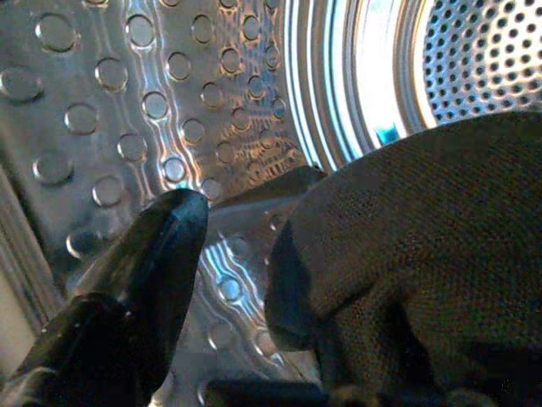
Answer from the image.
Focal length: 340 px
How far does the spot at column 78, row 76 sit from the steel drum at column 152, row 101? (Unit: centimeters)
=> About 6.1 cm, straight-line.
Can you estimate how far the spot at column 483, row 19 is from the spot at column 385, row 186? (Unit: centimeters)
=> roughly 38.6 cm
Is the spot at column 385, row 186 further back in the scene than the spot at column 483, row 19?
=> No.
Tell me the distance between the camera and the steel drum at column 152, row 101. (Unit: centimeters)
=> Approximately 27.7 cm.
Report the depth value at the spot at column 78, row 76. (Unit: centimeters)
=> The camera is 22.4 cm from the spot at column 78, row 76.
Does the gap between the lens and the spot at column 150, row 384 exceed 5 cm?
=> Yes.
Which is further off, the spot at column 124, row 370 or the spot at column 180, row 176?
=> That would be the spot at column 180, row 176.
